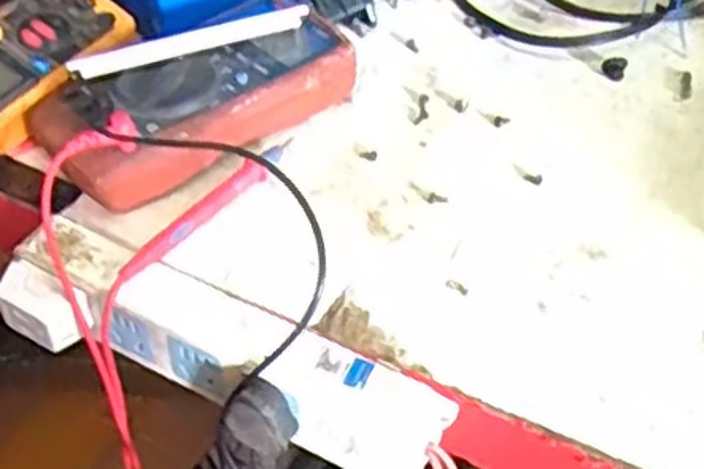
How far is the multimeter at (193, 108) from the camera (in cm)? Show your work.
Endpoints: (36, 144), (356, 53)
Actual size ~ 18.0 cm
Apparent size = sqrt((356 - 36)**2 + (144 - 53)**2) = 333 px
Focal length ~ 960 px
Depth = focal length * actual size / apparent size = 960 * 18.0 / 333 = 51.9 cm
